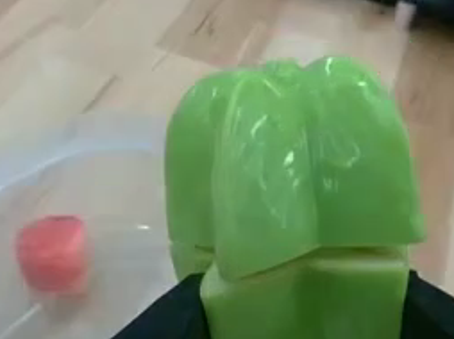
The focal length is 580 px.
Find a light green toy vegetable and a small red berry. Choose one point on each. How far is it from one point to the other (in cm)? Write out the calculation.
Light green toy vegetable: pixel (290, 229), depth ≈ 9.1 cm
Small red berry: pixel (52, 254), depth ≈ 20.5 cm
Gap in the image plane ≈ 7.6 cm
Depth gap = 20.5 - 9.1 = 11.4 cm
Straight-line distance = √(gap in the image plane² + depth gap²) = √(7.6² + 11.4²) = 13.7 cm
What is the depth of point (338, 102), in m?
0.096
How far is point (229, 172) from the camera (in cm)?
9.4
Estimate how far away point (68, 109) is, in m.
0.288
